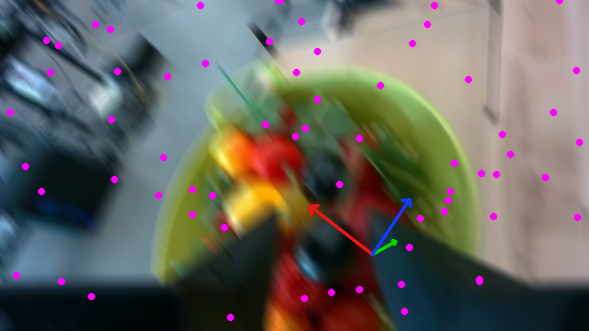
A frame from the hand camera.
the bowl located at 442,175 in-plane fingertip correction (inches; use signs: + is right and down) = 2, 0
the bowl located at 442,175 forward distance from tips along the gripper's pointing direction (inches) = 1
